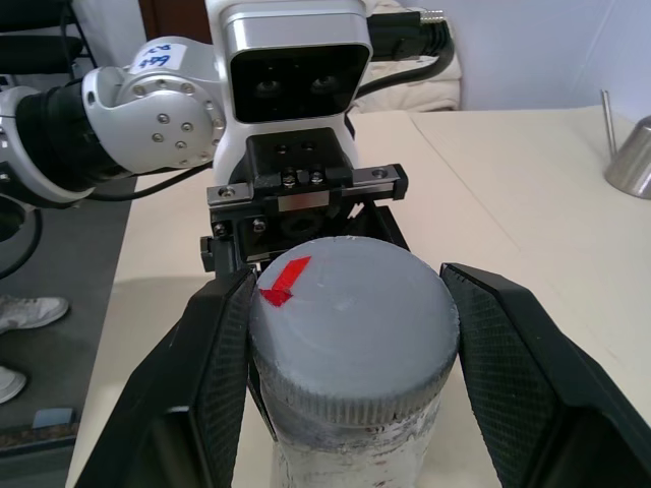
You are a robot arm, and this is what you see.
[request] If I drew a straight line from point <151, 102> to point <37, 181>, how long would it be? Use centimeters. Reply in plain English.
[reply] Just about 7.9 centimeters.
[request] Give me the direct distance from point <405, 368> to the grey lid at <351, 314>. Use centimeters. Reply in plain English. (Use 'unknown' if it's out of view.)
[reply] Looks like 1.7 centimeters.
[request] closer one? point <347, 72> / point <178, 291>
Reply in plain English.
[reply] point <347, 72>
